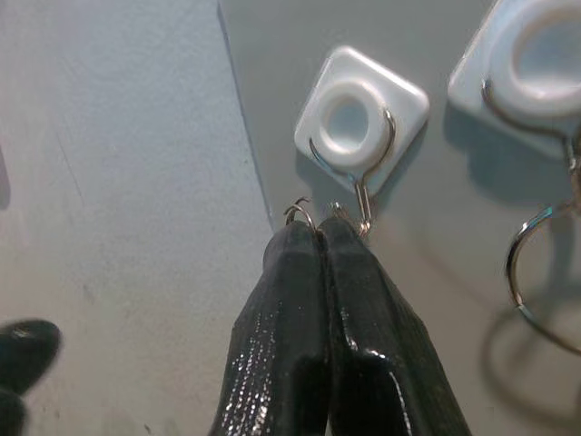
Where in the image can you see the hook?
(362, 205)

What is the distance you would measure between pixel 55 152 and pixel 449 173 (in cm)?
31.3

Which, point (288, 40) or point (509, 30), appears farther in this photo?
point (288, 40)

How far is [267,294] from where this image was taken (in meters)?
0.07

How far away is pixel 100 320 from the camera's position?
0.30m

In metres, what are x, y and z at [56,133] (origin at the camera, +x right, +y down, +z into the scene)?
(-0.188, -0.064, 0.294)

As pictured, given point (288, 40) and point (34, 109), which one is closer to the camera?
point (288, 40)

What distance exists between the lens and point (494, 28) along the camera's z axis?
8.2cm

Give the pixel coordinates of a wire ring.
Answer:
[297, 208]

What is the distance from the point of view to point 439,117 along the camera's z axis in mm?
98

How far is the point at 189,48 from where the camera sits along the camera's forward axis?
0.17 meters

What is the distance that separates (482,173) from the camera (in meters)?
0.09

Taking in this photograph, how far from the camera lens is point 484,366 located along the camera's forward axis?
0.339 ft

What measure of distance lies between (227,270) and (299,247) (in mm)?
109

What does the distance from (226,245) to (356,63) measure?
0.344ft

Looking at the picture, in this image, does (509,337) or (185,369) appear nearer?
(509,337)

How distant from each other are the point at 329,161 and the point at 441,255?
4.6 centimetres

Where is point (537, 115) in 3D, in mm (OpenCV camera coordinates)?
(55, -22, 81)

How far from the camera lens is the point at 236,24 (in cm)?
14.0
